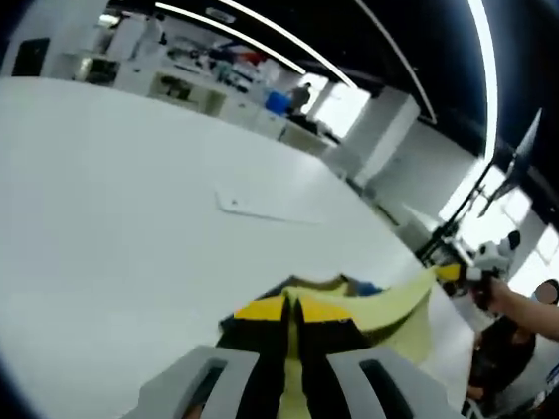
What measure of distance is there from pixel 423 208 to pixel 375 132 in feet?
6.193

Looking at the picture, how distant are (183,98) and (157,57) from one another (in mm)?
2695

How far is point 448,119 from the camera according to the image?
3.099 metres

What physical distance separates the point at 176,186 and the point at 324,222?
345 mm

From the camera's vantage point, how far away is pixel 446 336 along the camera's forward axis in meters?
0.334

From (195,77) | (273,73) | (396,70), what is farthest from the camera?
(273,73)

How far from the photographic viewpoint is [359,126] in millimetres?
4041

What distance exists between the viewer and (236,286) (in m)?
0.230

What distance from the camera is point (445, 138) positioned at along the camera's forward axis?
3.461 meters

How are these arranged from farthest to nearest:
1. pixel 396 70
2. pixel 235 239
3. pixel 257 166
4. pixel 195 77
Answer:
pixel 396 70 > pixel 195 77 > pixel 257 166 > pixel 235 239

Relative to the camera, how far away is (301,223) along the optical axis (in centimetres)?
44.1

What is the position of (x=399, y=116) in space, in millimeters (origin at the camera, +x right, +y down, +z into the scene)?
(2387, -1877, 3455)

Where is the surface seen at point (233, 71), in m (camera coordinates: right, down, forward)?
(-1.276, -3.651, 4.673)

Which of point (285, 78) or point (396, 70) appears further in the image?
point (285, 78)

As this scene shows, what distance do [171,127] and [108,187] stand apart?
0.338 metres

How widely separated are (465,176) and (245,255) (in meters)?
4.868

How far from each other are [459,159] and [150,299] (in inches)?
202.59

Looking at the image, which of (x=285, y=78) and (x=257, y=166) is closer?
(x=257, y=166)

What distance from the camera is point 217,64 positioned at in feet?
14.369

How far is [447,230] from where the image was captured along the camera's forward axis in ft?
2.523

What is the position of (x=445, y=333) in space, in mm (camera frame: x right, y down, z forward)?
(417, 320, 342)

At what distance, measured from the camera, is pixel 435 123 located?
11.877ft

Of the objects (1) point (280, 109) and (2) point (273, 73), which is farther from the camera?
(2) point (273, 73)
